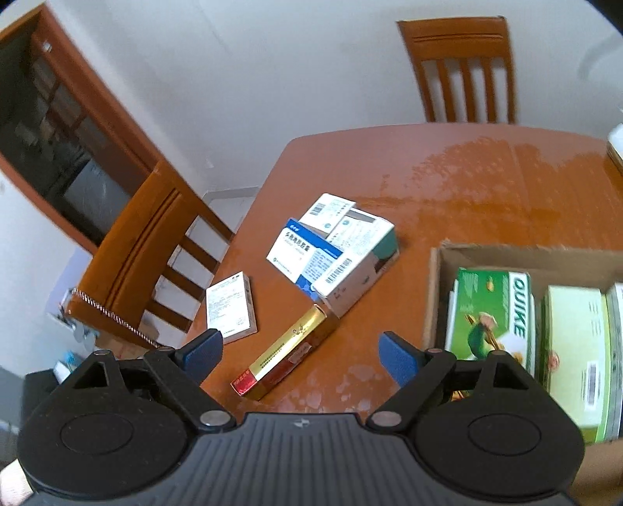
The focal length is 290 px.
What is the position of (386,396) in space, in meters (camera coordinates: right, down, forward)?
(0.089, 0.137, 0.277)

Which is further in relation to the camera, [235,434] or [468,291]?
[468,291]

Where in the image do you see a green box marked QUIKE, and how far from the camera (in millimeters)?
[489, 311], 204 millimeters

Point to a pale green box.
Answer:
(576,350)

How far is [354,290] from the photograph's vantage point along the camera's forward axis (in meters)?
0.334

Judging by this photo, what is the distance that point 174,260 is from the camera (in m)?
1.900

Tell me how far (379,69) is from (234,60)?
63.5 centimetres

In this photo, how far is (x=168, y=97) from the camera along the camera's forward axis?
1317 mm

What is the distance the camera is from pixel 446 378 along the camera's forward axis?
0.076 meters

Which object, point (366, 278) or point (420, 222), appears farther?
point (420, 222)

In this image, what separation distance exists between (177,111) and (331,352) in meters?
1.657

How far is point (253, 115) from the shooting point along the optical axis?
1.298 m

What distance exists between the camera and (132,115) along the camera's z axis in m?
1.431

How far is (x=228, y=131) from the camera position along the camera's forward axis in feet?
4.760

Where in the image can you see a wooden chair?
[148, 249]

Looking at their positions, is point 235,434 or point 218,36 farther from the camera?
point 218,36

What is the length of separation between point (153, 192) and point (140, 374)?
59.8cm

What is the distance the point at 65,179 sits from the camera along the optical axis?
6.513ft

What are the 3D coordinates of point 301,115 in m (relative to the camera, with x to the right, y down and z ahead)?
(-0.002, -0.705, 1.216)
